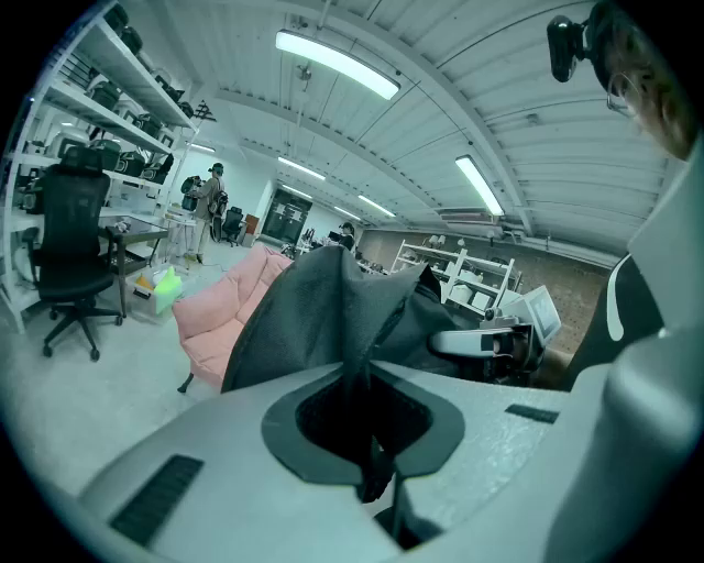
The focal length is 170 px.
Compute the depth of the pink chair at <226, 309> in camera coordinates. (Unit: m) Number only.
0.786

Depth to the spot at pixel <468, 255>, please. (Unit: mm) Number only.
3161

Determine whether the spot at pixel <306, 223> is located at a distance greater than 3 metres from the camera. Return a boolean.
True

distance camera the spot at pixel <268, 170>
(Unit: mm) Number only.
4421

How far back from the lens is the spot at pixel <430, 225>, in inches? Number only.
170.8

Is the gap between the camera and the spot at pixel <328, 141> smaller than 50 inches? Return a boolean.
False

